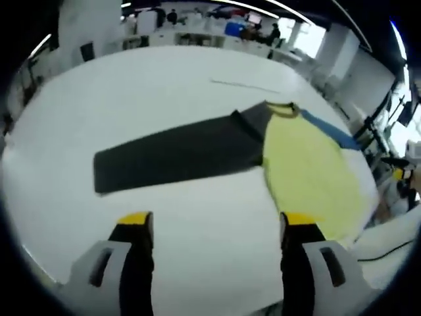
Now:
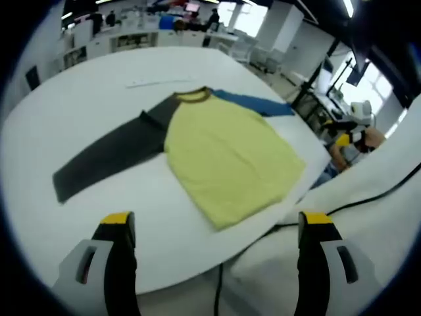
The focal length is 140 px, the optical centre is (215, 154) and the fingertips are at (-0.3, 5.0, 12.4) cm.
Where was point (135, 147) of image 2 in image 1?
[227, 151]
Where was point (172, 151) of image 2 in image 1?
[271, 167]
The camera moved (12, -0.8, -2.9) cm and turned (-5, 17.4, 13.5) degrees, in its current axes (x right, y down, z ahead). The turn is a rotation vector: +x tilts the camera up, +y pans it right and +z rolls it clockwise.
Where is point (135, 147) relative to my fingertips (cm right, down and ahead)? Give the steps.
Same point in image 1: (227, 151)
Lens distortion: too large to triangulate
Depth by eye: about 27.6 cm
Right of the camera: about -17.9 cm
Down from the camera: about -1.6 cm
From the fingertips = (right, down, depth) - fingertips = (-17.9, -1.6, 27.6) - (-0.3, 5.0, 12.4) = (-17.6, -6.6, 15.2) cm
Between the fingers? no
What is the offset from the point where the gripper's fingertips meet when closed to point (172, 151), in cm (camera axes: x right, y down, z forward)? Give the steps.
Same point in image 1: (271, 167)
Lens distortion: too large to triangulate
Depth by eye: about 29.7 cm
Right of the camera: about -9.5 cm
Down from the camera: about -0.7 cm
From the fingertips = (right, down, depth) - fingertips = (-9.5, -0.7, 29.7) - (-0.3, 5.0, 12.4) = (-9.2, -5.7, 17.3) cm
Between the fingers? no
